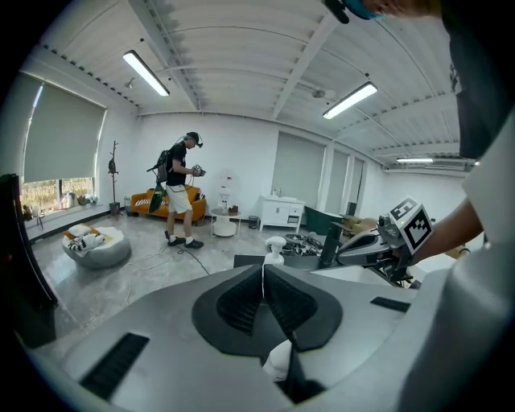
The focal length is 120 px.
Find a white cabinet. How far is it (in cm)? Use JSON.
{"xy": [280, 212], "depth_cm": 285.0}
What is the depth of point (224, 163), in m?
2.896
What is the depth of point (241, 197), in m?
3.115
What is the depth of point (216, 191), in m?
2.995
